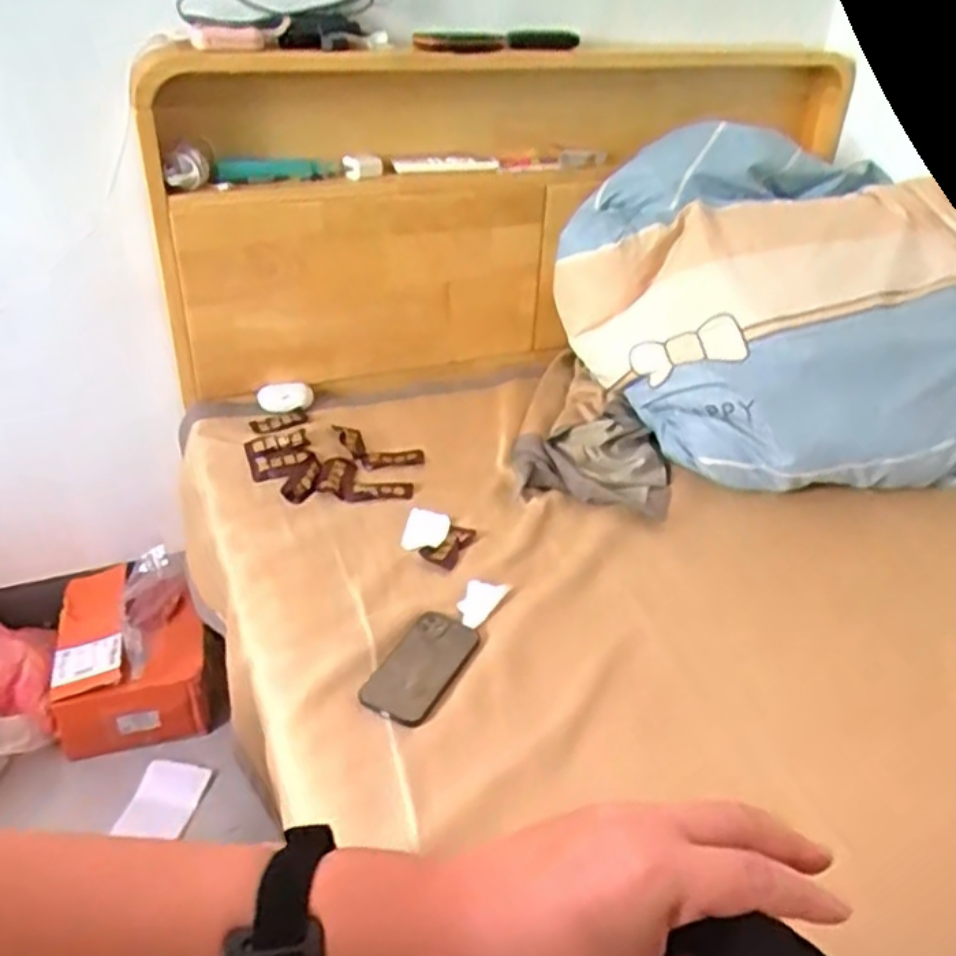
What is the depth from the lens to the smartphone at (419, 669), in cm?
89.0
